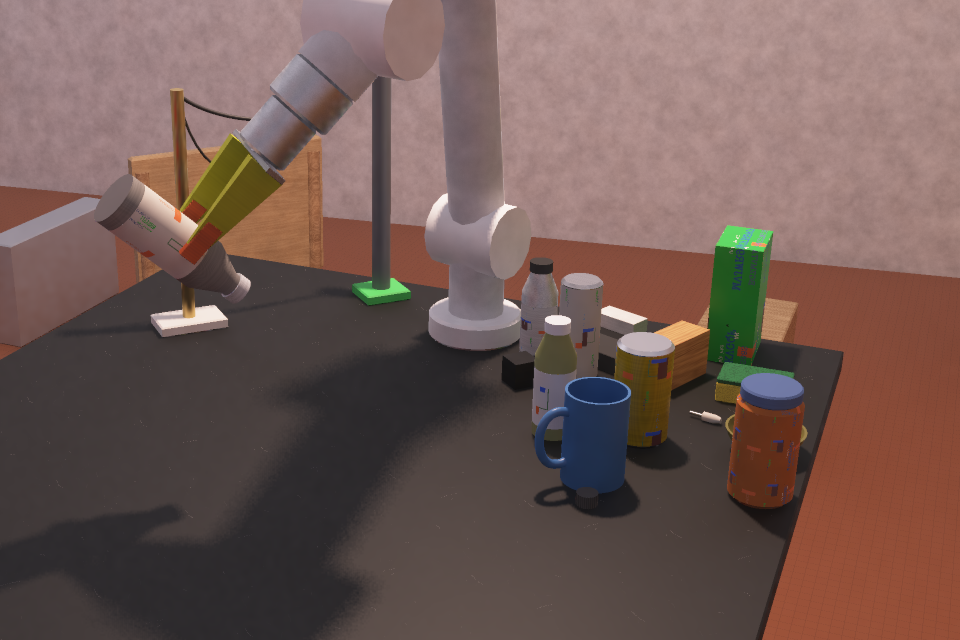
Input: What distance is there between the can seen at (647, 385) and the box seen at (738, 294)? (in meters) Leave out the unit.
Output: 0.29
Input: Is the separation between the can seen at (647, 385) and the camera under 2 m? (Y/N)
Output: Y
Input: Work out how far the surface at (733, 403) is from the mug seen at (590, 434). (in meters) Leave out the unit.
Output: 0.32
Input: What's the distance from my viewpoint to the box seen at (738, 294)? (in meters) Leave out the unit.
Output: 1.75
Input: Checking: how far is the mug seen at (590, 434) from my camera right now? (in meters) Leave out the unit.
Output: 1.43
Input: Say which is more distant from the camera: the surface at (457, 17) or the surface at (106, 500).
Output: surface at (457, 17)
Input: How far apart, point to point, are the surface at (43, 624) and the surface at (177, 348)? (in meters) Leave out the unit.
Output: 0.63
